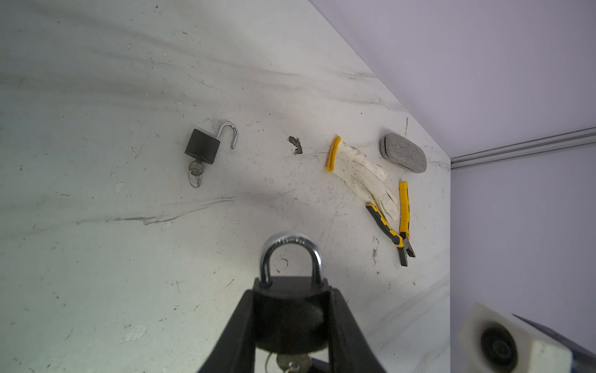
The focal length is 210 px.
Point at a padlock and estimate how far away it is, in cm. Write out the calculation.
Pixel: (290, 298)
Endpoints: (291, 231), (291, 354)
Size in pixels = 354 − 231 = 123 px
Real size ≈ 4.6 cm
Distance = focal length × real size / size in pixels = 210 × 4.6 / 123 = 7.9 cm
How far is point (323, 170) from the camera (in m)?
0.36
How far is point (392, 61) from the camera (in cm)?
48.6
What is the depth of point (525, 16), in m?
0.36
